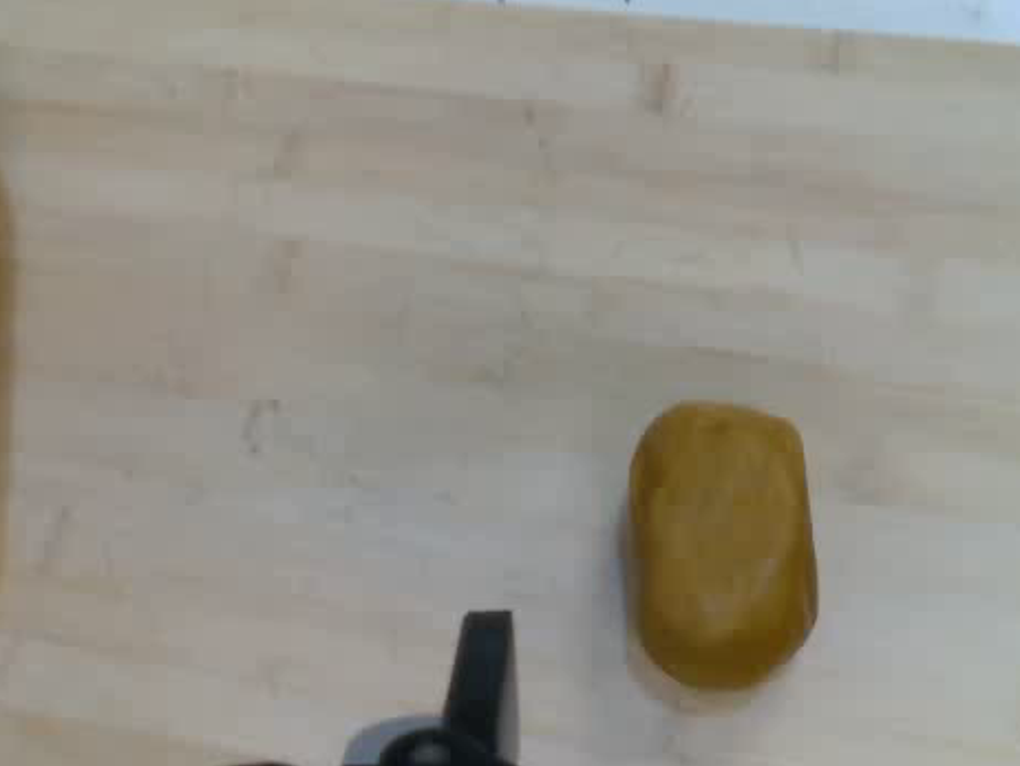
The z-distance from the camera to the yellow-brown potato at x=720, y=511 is 40.0 cm.
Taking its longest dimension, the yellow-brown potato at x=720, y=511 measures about 8.7 cm.
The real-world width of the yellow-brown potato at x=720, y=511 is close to 5.3 cm.
